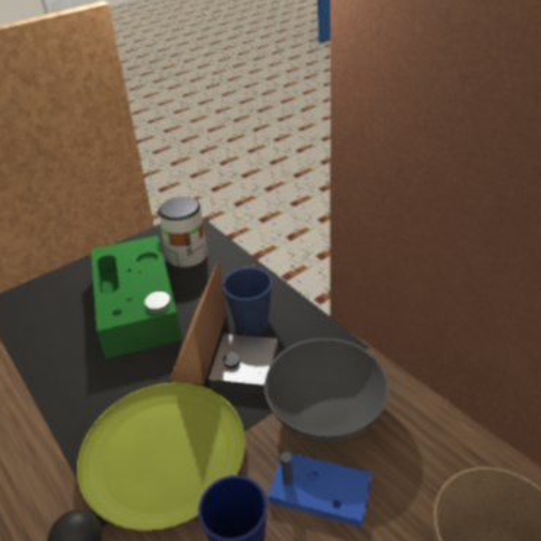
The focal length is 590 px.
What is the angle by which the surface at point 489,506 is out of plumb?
Around 15°.
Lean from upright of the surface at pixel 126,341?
Around 0°.
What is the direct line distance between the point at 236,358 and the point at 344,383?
Around 15.6 cm.
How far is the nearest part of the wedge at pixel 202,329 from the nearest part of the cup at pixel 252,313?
Around 0.7 cm.
